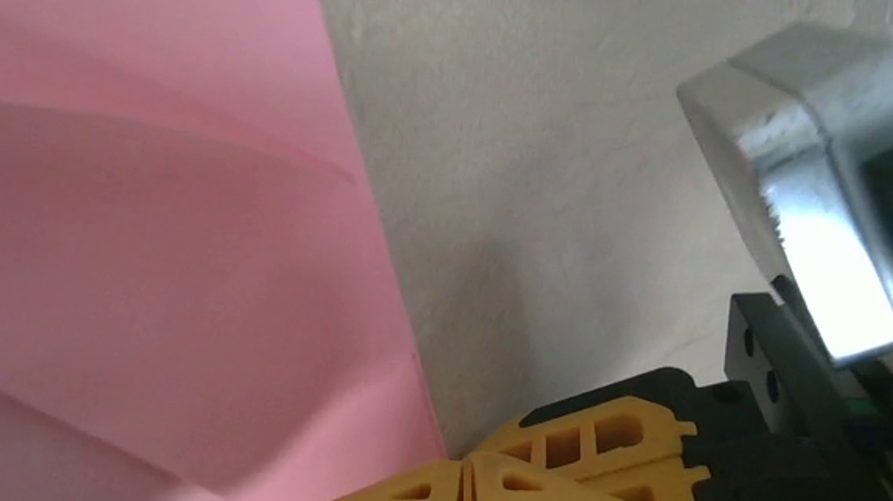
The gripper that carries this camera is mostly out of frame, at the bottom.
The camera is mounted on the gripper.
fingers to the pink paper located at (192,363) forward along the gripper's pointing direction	0.6 centimeters
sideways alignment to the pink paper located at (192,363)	Left 4.1 centimeters
